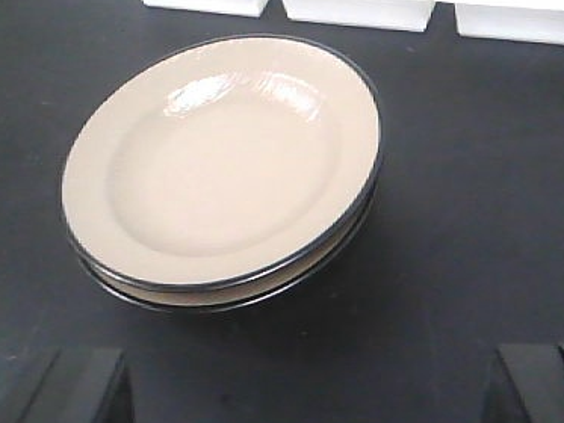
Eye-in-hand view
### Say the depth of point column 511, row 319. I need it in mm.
457 millimetres.

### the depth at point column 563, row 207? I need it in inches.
20 inches.

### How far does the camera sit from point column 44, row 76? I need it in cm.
71 centimetres.

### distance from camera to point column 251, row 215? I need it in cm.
49 centimetres.

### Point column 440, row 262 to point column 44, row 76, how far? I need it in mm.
426 millimetres.

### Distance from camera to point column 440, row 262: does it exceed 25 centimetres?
Yep.

